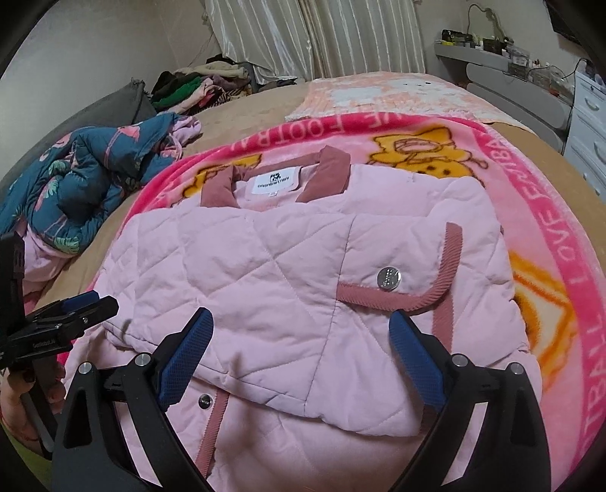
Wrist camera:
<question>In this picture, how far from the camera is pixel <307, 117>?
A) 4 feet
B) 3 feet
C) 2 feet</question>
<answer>C</answer>
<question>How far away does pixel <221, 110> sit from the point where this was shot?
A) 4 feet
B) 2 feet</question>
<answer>A</answer>
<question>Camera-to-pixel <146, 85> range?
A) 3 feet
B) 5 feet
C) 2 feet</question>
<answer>B</answer>
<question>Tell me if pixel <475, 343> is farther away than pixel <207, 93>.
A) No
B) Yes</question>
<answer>A</answer>
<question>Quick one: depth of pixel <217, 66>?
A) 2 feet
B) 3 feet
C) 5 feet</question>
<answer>C</answer>
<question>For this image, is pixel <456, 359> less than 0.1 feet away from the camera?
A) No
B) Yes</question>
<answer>A</answer>
